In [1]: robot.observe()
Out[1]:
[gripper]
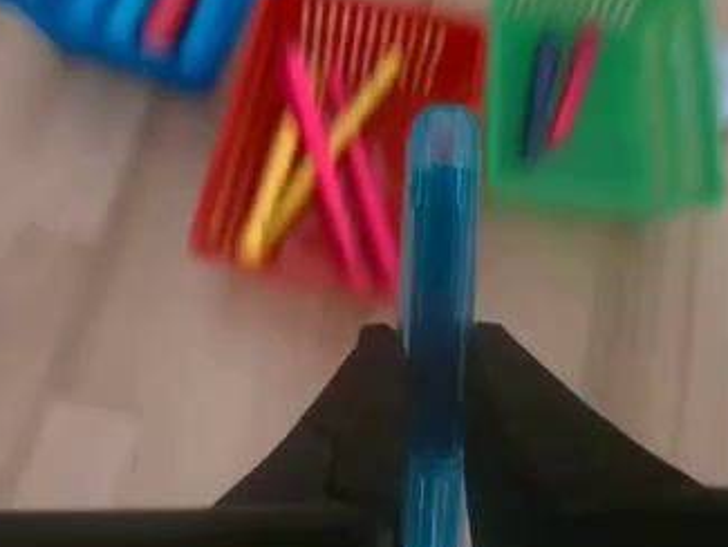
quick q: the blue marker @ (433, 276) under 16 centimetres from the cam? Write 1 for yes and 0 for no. 1
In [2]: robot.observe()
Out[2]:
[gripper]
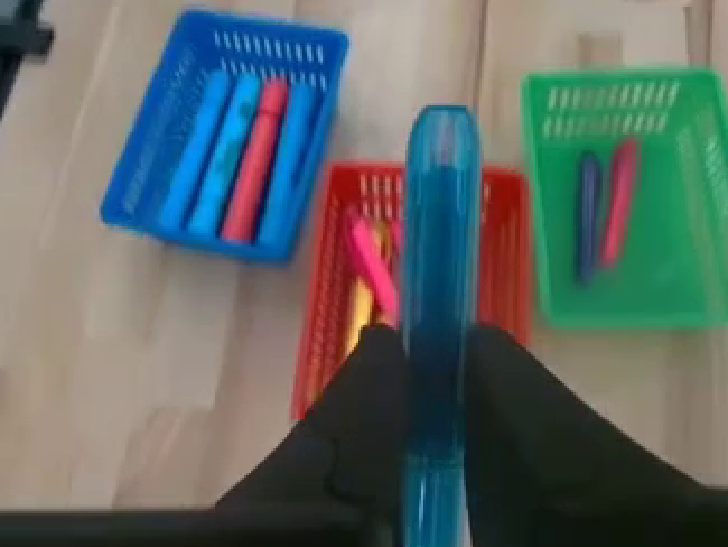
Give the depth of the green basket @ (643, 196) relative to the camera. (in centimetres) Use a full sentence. The camera sees the green basket @ (643, 196) at a depth of 44.6 centimetres.
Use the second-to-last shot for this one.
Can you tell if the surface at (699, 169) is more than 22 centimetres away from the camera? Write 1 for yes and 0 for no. 1
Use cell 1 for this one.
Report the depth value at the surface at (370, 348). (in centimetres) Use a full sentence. The picture puts the surface at (370, 348) at a depth of 9.7 centimetres.
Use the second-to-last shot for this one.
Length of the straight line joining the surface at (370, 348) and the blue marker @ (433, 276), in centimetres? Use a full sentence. The distance separating the surface at (370, 348) and the blue marker @ (433, 276) is roughly 1.3 centimetres.
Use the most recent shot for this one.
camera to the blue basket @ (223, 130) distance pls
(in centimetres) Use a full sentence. The z-distance from the camera to the blue basket @ (223, 130) is 46.9 centimetres.
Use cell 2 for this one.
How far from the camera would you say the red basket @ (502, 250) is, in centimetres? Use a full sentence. The red basket @ (502, 250) lies at roughly 41.9 centimetres from the camera.
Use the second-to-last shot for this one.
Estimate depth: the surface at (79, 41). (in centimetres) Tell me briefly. The surface at (79, 41) is at a depth of 35.5 centimetres.
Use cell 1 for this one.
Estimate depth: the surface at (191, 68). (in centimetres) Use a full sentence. The camera's distance to the surface at (191, 68) comes out to 35.2 centimetres.
